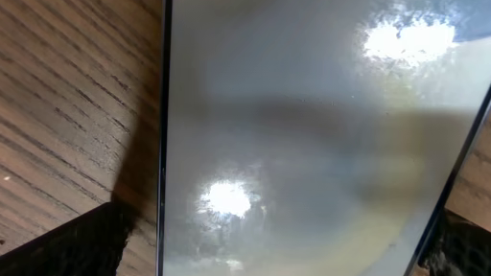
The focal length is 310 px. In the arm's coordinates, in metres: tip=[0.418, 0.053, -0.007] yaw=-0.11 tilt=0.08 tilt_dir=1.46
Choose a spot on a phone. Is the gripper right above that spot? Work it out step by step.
Phone: at (343, 37)
Spot straight below the gripper: (274, 218)
Gap right in the picture ≈ 0.016 m
Gap up in the picture ≈ 0.055 m
Picture right, in the arm's axes = (cos(yaw), sin(yaw)) = (cos(-0.11), sin(-0.11)) = (0.994, -0.110)
Picture up, in the arm's axes = (-sin(yaw), cos(yaw)) = (0.110, 0.994)
Move = gap right × picture right + gap up × picture up = 0.016 × (0.994, -0.110) + 0.055 × (0.110, 0.994) = (0.022, 0.053) m
New position = tip + move = (0.418, 0.053) + (0.022, 0.053) = (0.440, 0.106) m
Distance to move = √(0.022² + 0.053²) = 0.057 m
Lined up (within 0.02 m)? 0.057 ≥ 0.02, so no
